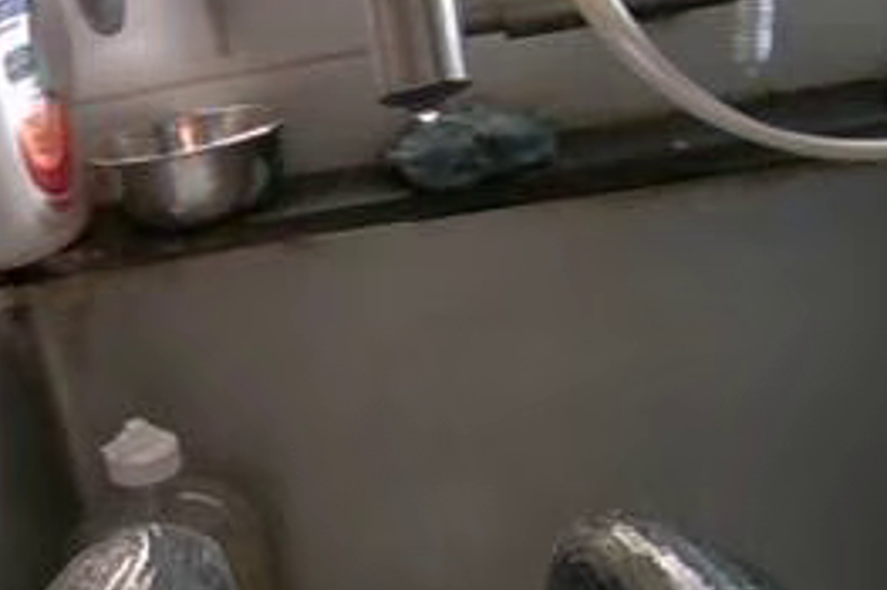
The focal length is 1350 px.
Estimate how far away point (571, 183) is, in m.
0.514
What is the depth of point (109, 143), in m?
0.572
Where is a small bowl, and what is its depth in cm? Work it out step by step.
Location: (190, 170)
Edges: (118, 191), (277, 145)
Size in the image = sqrt((277 - 118)^2 + (191 - 145)^2) = 166 px
True size: about 6.7 cm
Depth = focal length * true size / size in the image = 1350 * 6.7 / 166 = 54.5 cm
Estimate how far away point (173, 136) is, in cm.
56.9
